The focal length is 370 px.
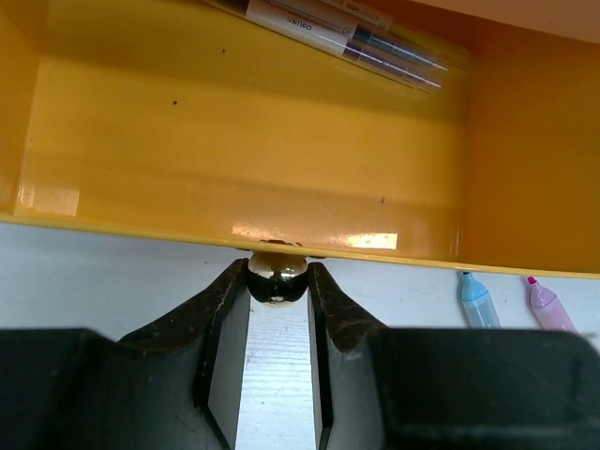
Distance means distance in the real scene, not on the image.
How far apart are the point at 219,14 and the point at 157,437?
0.172 metres

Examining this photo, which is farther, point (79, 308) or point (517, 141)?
point (79, 308)

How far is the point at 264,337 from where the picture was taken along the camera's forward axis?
268mm

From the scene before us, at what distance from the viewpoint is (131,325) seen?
0.248 metres

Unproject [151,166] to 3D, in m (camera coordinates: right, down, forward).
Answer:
(-0.063, -0.027, 0.162)

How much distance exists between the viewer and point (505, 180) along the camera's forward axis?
16.8 centimetres

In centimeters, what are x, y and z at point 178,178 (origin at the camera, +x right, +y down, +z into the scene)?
(-5.1, -2.2, 16.5)

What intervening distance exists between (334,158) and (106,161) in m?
0.103

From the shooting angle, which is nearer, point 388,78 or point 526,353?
point 526,353

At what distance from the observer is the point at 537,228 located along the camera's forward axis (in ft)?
0.489

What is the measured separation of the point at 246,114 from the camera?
172mm

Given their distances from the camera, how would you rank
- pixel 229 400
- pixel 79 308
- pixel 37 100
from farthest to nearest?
pixel 79 308 → pixel 37 100 → pixel 229 400

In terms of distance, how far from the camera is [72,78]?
0.513 ft

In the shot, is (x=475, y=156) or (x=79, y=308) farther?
(x=79, y=308)

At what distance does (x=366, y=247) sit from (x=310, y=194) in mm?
38

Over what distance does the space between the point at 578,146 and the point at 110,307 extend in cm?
26.7

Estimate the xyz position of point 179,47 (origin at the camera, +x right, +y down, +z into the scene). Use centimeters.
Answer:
(-5.1, -8.2, 16.6)

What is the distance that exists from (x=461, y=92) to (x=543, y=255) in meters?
0.097

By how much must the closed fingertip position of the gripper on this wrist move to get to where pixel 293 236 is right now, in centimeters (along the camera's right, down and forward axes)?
(0.6, -1.3, 2.6)

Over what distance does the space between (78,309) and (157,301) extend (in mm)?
50

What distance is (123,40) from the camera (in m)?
0.160

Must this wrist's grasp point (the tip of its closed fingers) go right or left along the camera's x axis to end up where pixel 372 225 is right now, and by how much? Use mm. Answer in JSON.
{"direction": "right", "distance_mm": 45}

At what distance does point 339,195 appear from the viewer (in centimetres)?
18.1

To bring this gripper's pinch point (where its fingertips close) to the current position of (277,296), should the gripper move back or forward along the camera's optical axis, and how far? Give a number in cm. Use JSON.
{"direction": "back", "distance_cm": 2.1}

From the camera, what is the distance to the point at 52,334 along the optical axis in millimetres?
35

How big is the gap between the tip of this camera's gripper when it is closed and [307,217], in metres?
0.038

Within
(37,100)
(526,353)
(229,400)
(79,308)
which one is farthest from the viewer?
(79,308)
